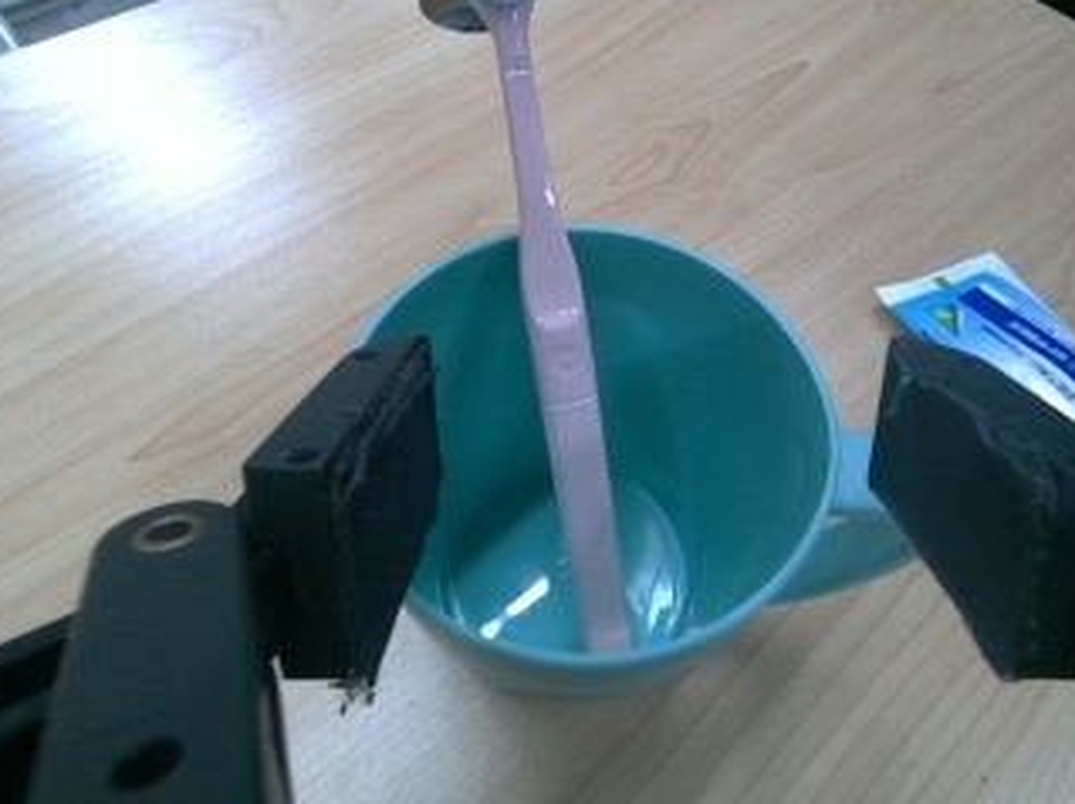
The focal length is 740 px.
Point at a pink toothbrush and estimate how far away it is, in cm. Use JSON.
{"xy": [556, 305], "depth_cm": 14.7}
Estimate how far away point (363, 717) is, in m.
0.191
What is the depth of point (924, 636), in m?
0.215
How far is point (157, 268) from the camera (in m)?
0.258
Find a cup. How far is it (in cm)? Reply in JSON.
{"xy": [752, 521], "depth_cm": 16.5}
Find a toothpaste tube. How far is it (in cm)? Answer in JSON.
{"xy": [971, 309], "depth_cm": 26.5}
